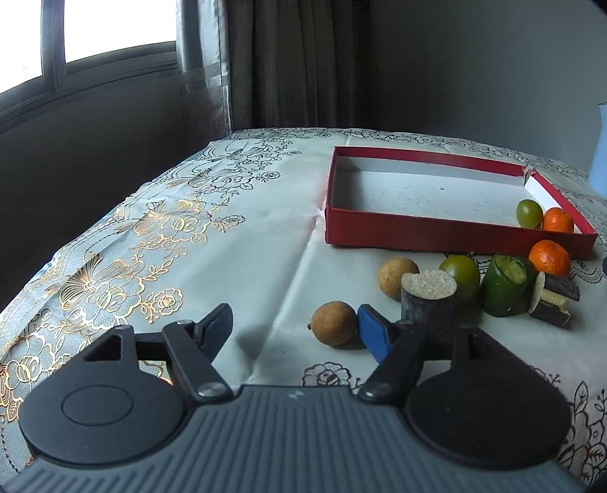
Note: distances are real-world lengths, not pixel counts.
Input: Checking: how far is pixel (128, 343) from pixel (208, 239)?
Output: Estimated: 7.1 in.
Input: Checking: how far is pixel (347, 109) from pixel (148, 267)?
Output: Estimated: 45.4 in.
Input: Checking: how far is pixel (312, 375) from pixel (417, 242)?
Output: Estimated: 5.5 in.
